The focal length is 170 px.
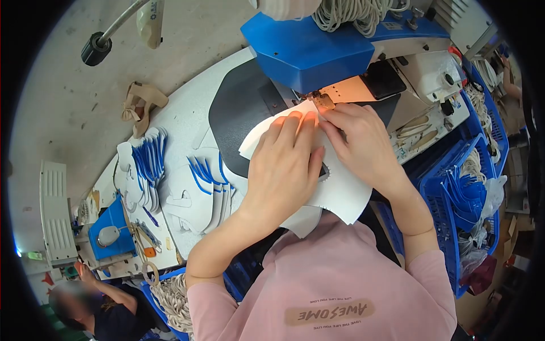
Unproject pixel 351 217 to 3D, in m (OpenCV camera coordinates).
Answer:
(0.103, 0.054, 0.217)

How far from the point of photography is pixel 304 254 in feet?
1.08

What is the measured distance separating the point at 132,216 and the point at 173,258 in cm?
26.6

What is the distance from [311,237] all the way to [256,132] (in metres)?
0.28

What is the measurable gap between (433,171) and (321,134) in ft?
1.98

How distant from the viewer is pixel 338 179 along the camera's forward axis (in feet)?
0.73

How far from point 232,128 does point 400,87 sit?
0.29 m

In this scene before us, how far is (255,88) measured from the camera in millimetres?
248

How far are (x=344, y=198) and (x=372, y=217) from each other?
41.7 centimetres

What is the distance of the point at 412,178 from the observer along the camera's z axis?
54.8cm

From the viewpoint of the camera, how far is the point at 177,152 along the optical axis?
1.539ft

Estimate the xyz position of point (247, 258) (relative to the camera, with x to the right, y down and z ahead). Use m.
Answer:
(-0.135, 0.394, 0.780)

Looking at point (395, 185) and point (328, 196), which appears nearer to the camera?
point (395, 185)

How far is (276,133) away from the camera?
19.6 centimetres

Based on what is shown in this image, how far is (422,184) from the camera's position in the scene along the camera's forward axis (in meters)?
0.46

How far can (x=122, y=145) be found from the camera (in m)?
0.39

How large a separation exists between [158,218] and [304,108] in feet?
1.82

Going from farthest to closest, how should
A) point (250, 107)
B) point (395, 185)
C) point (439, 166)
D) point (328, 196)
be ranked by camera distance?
1. point (439, 166)
2. point (250, 107)
3. point (328, 196)
4. point (395, 185)

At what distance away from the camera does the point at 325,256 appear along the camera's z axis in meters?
0.29

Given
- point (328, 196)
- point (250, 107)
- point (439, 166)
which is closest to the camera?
point (328, 196)

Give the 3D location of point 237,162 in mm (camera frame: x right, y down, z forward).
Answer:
(-55, -22, 247)

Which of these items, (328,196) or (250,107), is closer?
(328,196)
